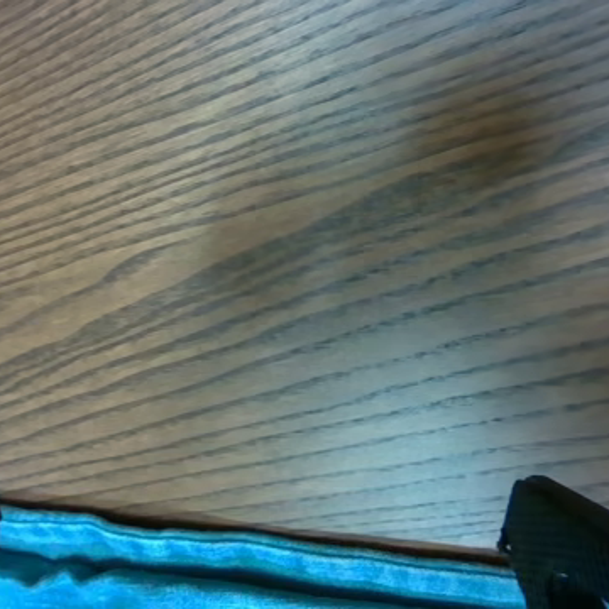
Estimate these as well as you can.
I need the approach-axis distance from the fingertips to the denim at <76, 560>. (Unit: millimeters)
Approx. 92 mm.
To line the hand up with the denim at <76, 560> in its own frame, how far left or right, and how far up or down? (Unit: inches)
It's 2.9 in left and 4.9 in down.
